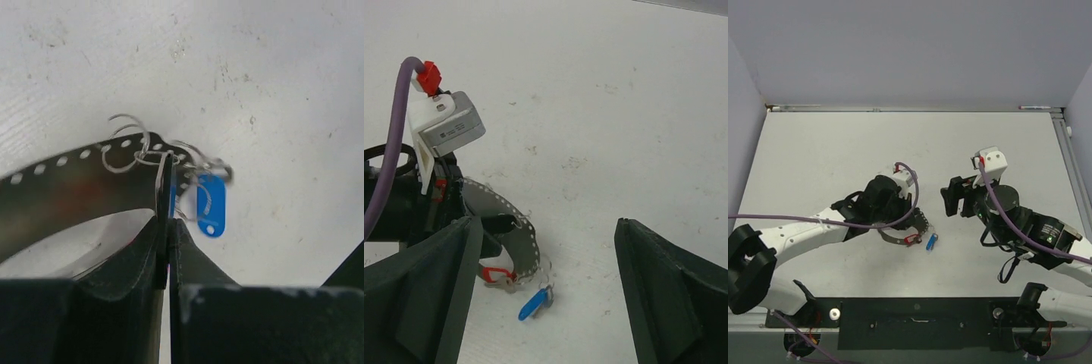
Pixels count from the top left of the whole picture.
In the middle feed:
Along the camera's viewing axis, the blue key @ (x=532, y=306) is 39 cm out.
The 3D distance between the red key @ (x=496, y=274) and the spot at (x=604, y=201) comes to 17 cm.
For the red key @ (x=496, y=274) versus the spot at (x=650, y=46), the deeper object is the spot at (x=650, y=46).
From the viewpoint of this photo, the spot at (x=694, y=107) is 49 cm away.
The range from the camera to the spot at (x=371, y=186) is 25 cm.
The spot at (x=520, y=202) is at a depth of 47 cm.
